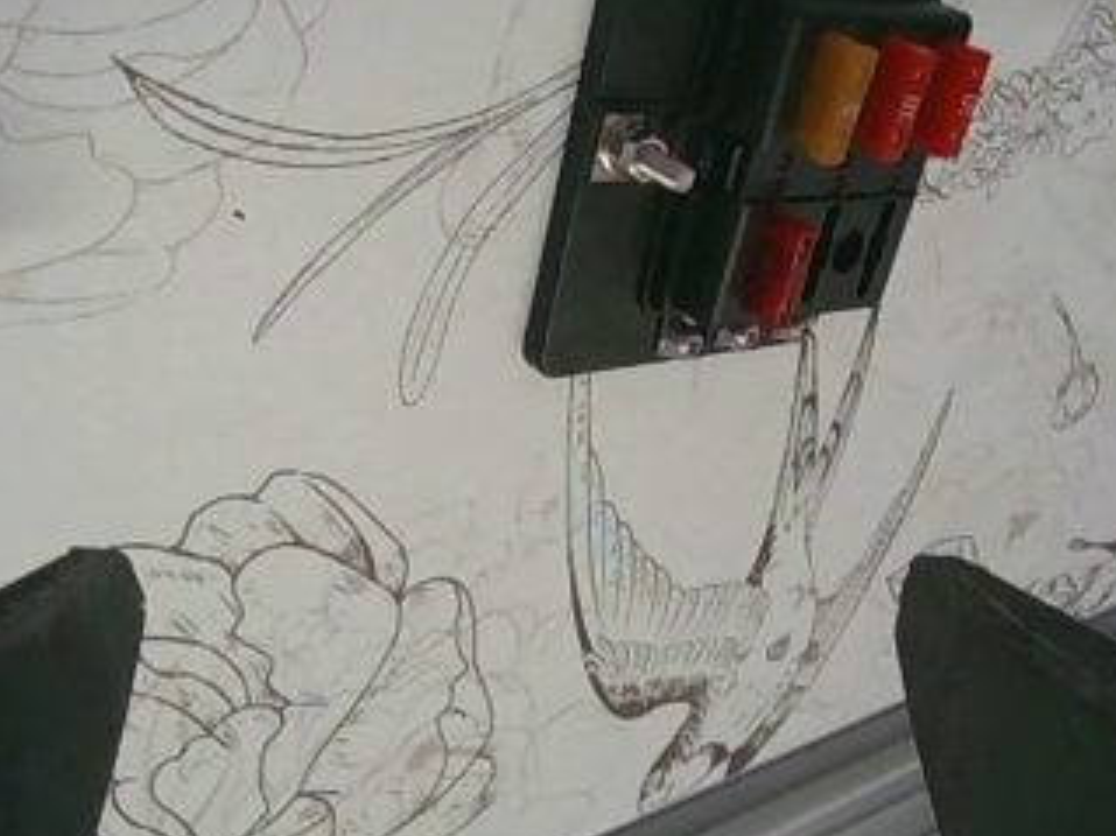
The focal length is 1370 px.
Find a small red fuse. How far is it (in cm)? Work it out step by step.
Position in the image: (911, 61)
Edge pixels: (878, 158), (911, 44)
Size in pixels = sqrt((911 - 878)**2 + (158 - 44)**2) = 119 px
True size ~ 1.9 cm
Distance = focal length * true size / size in pixels = 1370 * 1.9 / 119 = 21.9 cm
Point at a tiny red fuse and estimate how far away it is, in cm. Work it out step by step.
Position in the image: (939, 131)
Edge pixels: (934, 156), (968, 46)
Size in pixels = sqrt((968 - 934)**2 + (156 - 46)**2) = 115 px
True size ~ 1.9 cm
Distance = focal length * true size / size in pixels = 1370 * 1.9 / 115 = 22.6 cm
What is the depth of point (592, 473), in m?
0.269
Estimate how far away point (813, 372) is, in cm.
29.5
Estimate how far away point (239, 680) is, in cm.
24.1
